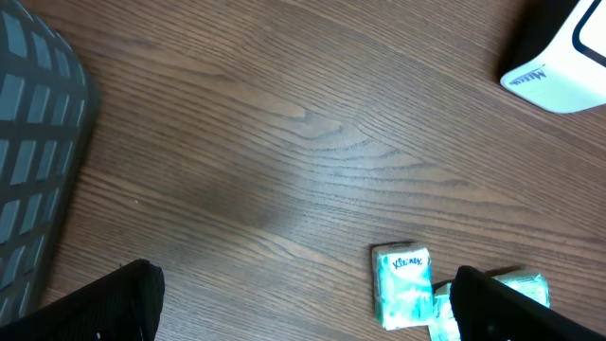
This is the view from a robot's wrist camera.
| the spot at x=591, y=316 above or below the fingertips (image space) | below |
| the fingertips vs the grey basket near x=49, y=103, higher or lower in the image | lower |
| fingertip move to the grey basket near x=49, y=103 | left: 15.5 centimetres / up: 2.8 centimetres / forward: 11.3 centimetres |
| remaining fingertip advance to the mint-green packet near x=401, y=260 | 15.0 centimetres |
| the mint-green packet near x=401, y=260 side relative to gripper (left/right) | right |
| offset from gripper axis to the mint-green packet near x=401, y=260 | right: 9.0 centimetres / down: 12.7 centimetres |
